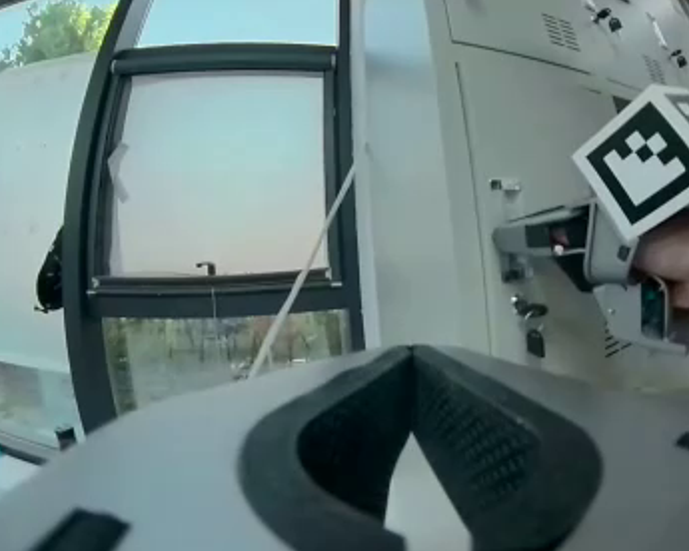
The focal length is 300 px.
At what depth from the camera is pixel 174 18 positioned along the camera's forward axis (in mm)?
933

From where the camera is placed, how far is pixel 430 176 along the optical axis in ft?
1.036

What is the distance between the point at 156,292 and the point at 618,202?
1.099 metres

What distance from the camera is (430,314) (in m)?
0.363

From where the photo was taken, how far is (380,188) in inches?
22.53

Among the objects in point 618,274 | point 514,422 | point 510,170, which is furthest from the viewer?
point 510,170

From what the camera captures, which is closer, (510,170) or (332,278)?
(510,170)

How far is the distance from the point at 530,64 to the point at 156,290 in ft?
3.613

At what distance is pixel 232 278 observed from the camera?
3.161ft

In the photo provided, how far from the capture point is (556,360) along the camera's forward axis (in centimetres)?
29.3

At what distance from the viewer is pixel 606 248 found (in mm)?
138

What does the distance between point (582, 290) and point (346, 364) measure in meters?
0.242

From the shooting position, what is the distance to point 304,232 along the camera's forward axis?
100.0cm

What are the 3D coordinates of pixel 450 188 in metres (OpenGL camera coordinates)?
(0.103, 0.084, -0.274)

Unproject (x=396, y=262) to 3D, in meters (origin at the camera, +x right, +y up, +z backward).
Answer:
(0.085, 0.020, -0.497)

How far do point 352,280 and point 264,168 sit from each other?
1.552 ft

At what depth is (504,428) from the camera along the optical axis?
0.070 m

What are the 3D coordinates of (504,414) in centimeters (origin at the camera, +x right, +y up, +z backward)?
(3.9, -3.8, -7.0)

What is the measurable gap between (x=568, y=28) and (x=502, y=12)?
0.448ft

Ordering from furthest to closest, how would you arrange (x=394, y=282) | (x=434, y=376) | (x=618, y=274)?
(x=394, y=282) → (x=618, y=274) → (x=434, y=376)

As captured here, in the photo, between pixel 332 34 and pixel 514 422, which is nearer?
pixel 514 422

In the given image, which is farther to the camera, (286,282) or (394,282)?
(286,282)

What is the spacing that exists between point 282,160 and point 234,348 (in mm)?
644
